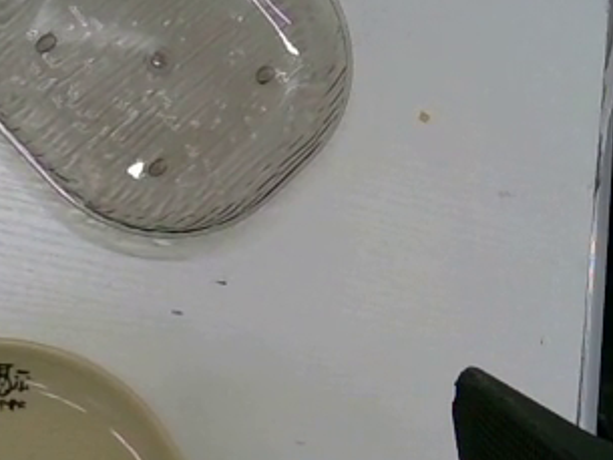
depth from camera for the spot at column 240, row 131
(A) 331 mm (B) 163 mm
A
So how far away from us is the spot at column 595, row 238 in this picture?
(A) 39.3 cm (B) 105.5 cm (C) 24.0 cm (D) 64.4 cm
A
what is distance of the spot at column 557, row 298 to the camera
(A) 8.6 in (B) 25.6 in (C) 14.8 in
C
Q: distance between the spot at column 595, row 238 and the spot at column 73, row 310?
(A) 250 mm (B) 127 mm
A
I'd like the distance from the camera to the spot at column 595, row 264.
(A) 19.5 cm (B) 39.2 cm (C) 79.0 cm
B
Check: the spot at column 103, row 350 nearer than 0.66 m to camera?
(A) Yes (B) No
A
